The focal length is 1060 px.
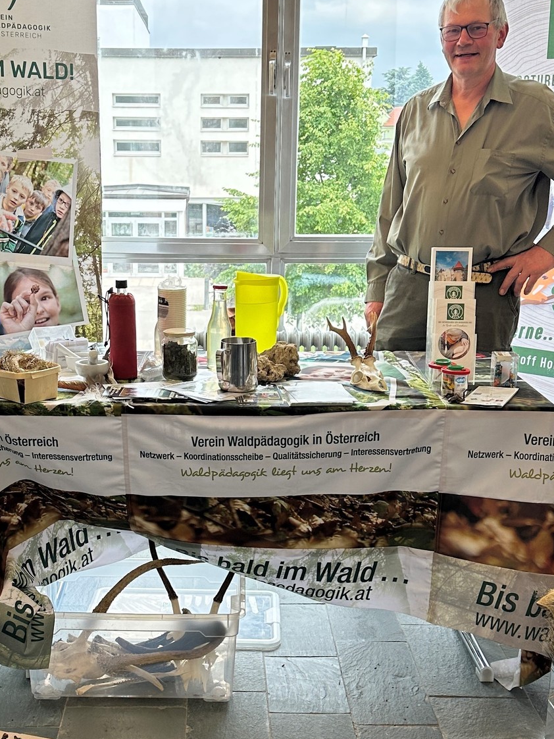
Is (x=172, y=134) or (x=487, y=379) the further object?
(x=172, y=134)

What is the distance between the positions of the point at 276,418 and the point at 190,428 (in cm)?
19

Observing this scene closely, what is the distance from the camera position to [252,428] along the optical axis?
2.40 m

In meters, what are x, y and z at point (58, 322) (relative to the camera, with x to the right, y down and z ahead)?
(-0.81, -0.17, 3.88)

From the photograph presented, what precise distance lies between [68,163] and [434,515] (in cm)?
204

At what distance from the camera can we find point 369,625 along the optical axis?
3.15 m

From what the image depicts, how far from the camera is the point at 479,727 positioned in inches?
102

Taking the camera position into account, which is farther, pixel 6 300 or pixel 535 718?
pixel 6 300

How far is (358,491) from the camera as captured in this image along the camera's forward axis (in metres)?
2.48

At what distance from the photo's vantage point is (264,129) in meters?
4.49

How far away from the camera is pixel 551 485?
243cm

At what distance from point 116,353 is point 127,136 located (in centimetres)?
214

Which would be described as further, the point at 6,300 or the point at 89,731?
the point at 6,300

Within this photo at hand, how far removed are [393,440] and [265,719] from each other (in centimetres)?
77

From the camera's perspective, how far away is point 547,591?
2.48m

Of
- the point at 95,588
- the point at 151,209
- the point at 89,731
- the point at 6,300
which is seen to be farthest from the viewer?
the point at 151,209

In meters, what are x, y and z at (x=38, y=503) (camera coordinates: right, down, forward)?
(-0.57, 0.32, 2.47)

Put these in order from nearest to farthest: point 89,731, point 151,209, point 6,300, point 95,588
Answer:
1. point 89,731
2. point 95,588
3. point 6,300
4. point 151,209

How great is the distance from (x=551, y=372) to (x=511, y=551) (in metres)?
1.59

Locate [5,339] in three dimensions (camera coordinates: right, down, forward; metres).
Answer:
(-0.99, -0.11, 3.81)

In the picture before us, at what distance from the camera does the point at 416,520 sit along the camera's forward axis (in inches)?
98.6

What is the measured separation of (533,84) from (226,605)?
182 cm

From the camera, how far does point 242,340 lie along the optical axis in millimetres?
2493
